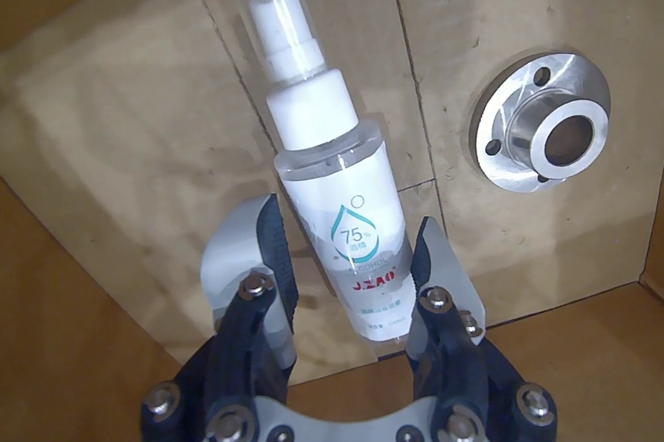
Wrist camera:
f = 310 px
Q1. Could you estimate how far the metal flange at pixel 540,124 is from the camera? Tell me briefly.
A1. It's 4.8 in away.

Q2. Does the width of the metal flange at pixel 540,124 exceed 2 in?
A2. Yes.

